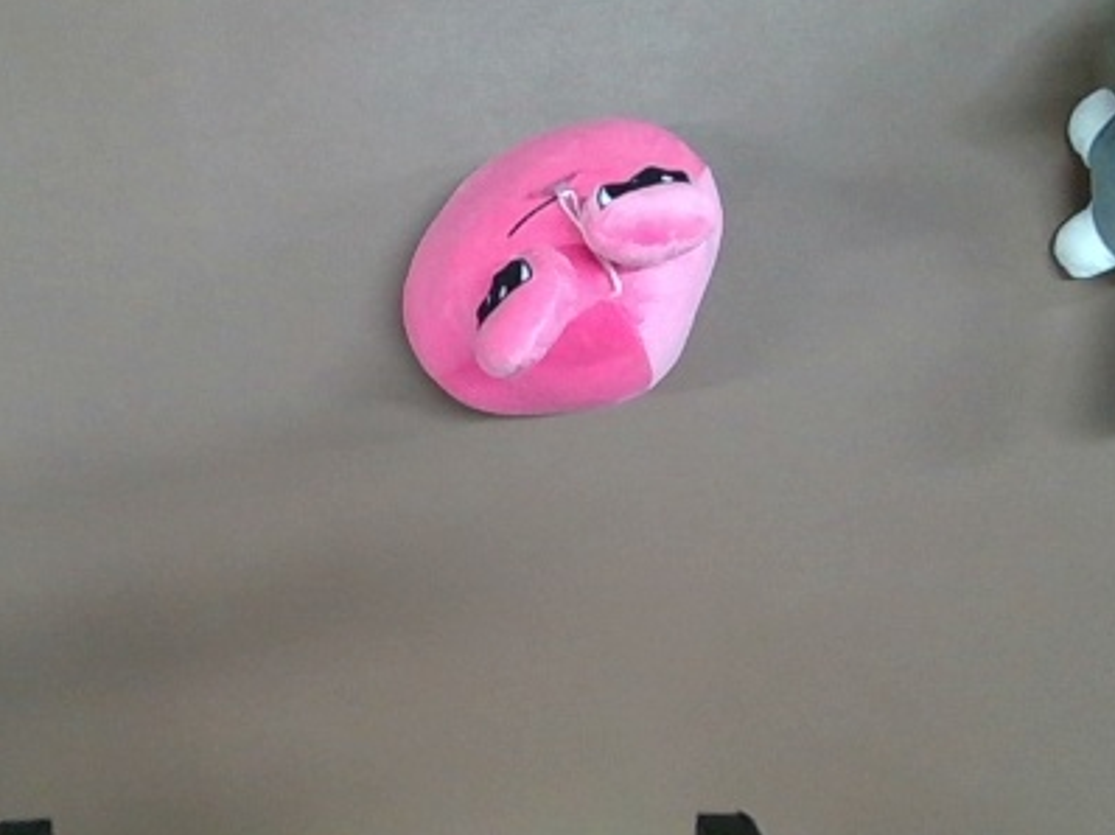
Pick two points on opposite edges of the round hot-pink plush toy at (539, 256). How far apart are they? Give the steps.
True size: about 14.8 cm
Endpoints: (436, 219), (694, 313)
Size in the image = sqrt((694 - 436)^2 + (313 - 219)^2) = 275 px
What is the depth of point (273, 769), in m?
0.743
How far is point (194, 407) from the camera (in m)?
0.690
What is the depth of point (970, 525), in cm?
71.3
